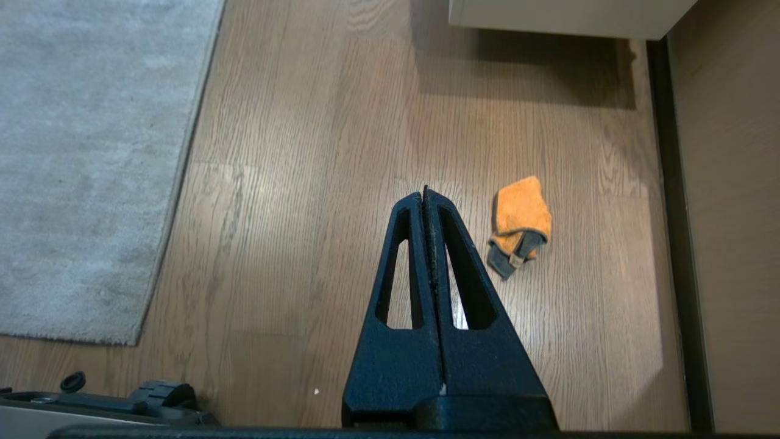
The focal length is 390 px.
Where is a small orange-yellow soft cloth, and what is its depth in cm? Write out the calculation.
Pixel: (520, 220)
Edge pixels: (491, 224), (551, 231)
Apparent size = sqrt((551 - 491)^2 + (231 - 224)^2) = 60 px
Actual size: about 10.1 cm
Depth = focal length * actual size / apparent size = 390 * 10.1 / 60 = 65.7 cm
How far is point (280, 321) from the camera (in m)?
0.653
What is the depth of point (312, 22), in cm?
80.7
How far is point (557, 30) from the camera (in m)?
0.678
